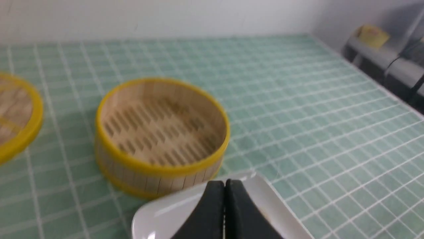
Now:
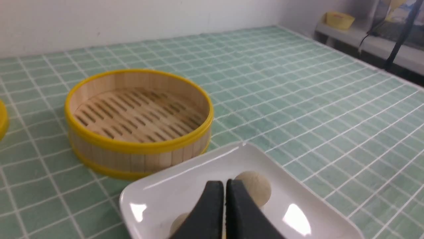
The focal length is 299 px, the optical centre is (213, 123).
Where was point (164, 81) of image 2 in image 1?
[188, 96]
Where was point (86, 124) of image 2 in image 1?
[112, 134]
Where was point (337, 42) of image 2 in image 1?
[365, 60]
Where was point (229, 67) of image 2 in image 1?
[252, 80]
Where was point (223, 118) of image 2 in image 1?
[238, 139]
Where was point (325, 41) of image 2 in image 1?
[353, 59]
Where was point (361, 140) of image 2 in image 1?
[365, 179]
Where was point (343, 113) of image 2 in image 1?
[353, 146]
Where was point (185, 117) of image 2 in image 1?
[202, 136]
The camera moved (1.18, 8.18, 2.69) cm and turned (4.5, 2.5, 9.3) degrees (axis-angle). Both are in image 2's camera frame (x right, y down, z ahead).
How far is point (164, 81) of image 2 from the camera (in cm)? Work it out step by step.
In image 1: (188, 96)
Lens distortion: small
Without the rotation = (188, 96) rotated by (-4.5, -2.5, -9.3) degrees = (173, 125)
Disparity in y = 125 − 81 = 44 px
Pixels from centre = 125 − 123 = 2 px
Depth = (focal length × move down − pixels from centre × move ahead) / disparity = (299 × 8.18 − 2 × 2.69) / 44 = (2445.82 − 5.38) / 44 = 2440.44 / 44 = 55.5 cm
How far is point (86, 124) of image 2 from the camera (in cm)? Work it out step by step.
In image 1: (112, 134)
Lens distortion: small
Without the rotation = (112, 134) rotated by (-4.5, -2.5, -9.3) degrees = (102, 176)
Disparity in y = 176 − 124 = 52 px
Pixels from centre = 176 − 123 = 53 px
Depth = (focal length × move down − pixels from centre × move ahead) / disparity = (299 × 8.18 − 53 × 2.69) / 52 = (2445.82 − 142.57) / 52 = 2303.25 / 52 = 44.3 cm
